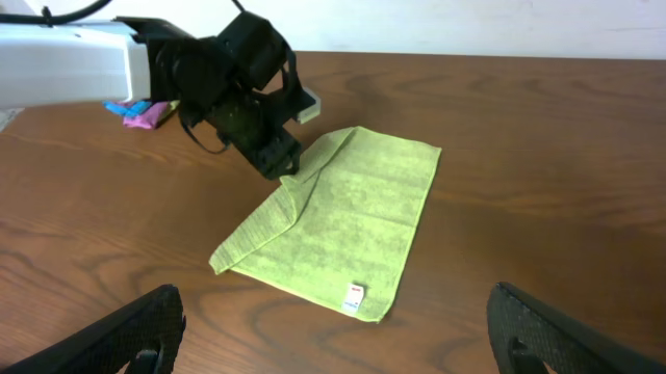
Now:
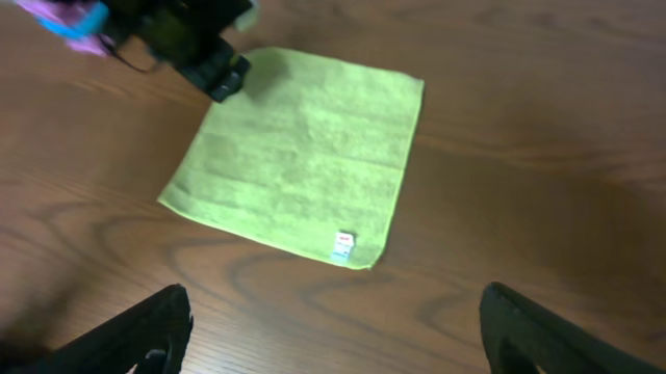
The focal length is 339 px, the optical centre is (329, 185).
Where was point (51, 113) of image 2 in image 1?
[105, 178]
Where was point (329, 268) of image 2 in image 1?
[340, 317]
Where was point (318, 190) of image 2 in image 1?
[335, 242]
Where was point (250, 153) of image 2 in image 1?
[272, 208]
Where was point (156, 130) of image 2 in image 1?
[191, 190]
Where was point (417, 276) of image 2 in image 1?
[428, 321]
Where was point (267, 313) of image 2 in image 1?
[284, 357]
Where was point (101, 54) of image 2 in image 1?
[150, 128]
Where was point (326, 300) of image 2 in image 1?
[340, 345]
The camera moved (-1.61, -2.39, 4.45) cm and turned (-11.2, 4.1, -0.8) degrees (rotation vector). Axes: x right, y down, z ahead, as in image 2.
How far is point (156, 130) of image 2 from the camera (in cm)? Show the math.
Match in image 1: (191, 190)
Lens distortion: small
With the camera's turn undone = (191, 190) rotated by (11.2, -4.1, 0.8) degrees = (159, 120)
Parallax in y = 120 - 130 = -10 px
Pixels from centre = 120 - 185 = -65 px
Depth = (focal length × move down - pixels from centre × move ahead) / parallax = (339 × (-2.39) - (-65) × 4.45) / (-10) = (-810.21 - (-289.25)) / (-10) = -520.96 / (-10) = 52.1 cm
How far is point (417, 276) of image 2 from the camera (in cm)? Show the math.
Match in image 1: (428, 321)
Lens distortion: small
With the camera's turn undone = (428, 321) rotated by (11.2, -4.1, 0.8) degrees = (396, 248)
Parallax in y = 248 - 276 = -28 px
Pixels from centre = 248 - 185 = 63 px
Depth = (focal length × move down - pixels from centre × move ahead) / parallax = (339 × (-2.39) - 63 × 4.45) / (-28) = (-810.21 - 280.35) / (-28) = -1090.56 / (-28) = 38.9 cm
